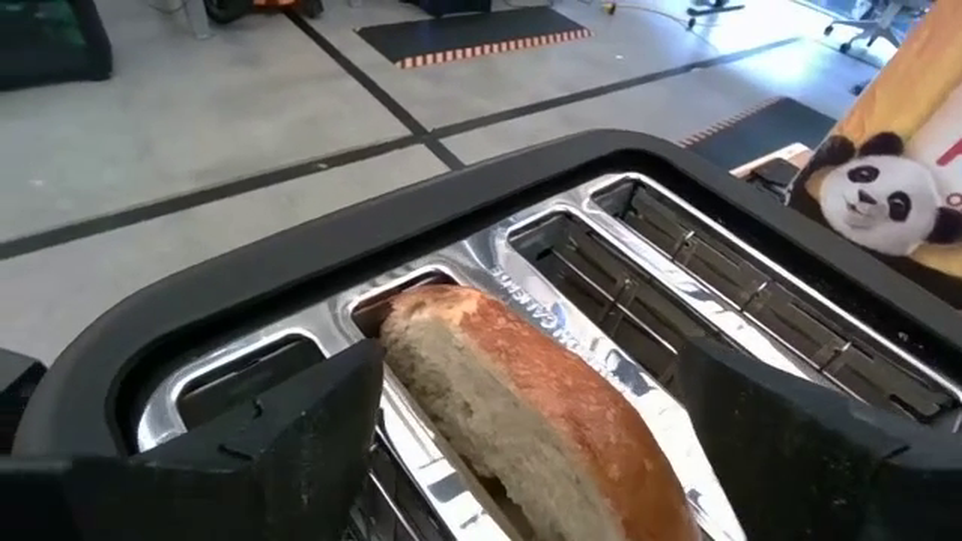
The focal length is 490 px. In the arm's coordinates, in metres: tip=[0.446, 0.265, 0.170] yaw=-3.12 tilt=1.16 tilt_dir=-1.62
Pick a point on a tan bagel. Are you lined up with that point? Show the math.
Tan bagel: pixel (526, 392)
Spot straight below the gripper: (530, 360)
Gap right in the picture ~ -0.002 m
Gap up in the picture ~ -0.011 m
Picture right, in the arm's axes = (cos(yaw), sin(yaw)) = (cos(-3.12), sin(-3.12)) = (-1.000, -0.022)
Picture up, in the arm's axes = (-sin(yaw), cos(yaw)) = (0.022, -1.000)
Move = gap right * picture right + gap up * picture up = -0.002 * (-1.000, -0.022) + (-0.011) * (0.022, -1.000) = (0.002, 0.011) m
Target = tip + move = (0.446, 0.265) + (0.002, 0.011) = (0.448, 0.276) m
Distance to move = sqrt(0.002**2 + 0.011**2) = 0.011 m
Lined up (within 0.02 m)? 0.011 < 0.02, so yes
